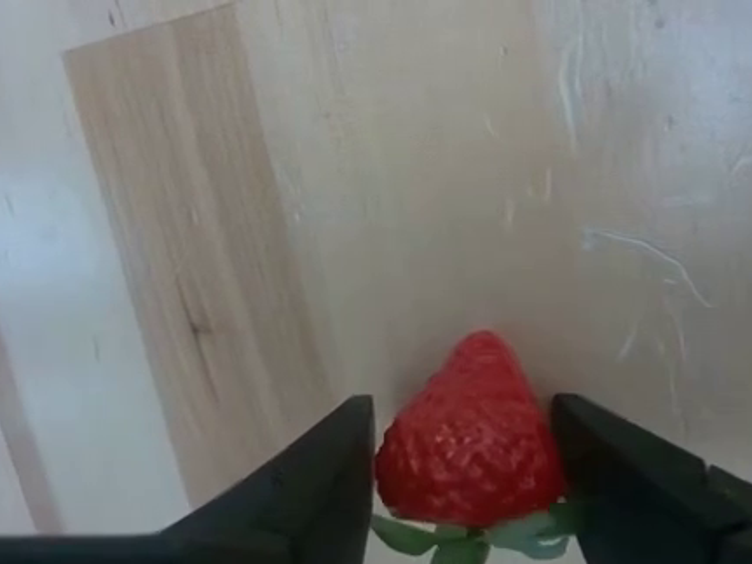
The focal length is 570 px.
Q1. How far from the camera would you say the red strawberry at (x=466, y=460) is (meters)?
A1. about 0.087 m

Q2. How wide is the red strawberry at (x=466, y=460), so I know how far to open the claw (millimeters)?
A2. about 29 mm

